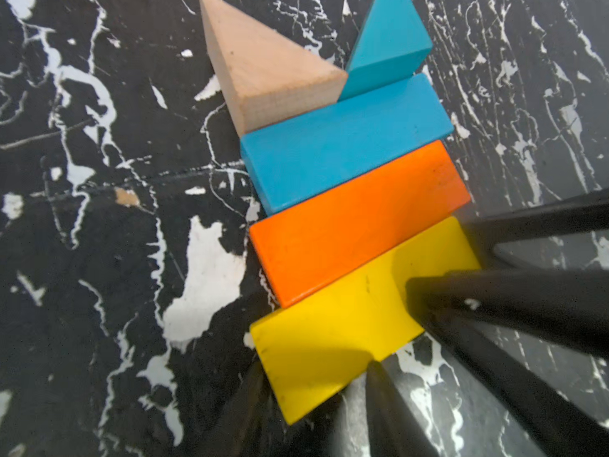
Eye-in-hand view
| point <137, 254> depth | 0.101 m |
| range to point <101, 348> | 0.095 m |
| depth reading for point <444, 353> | 0.115 m |
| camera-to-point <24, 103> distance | 0.104 m |
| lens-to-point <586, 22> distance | 0.175 m |
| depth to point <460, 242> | 0.096 m |
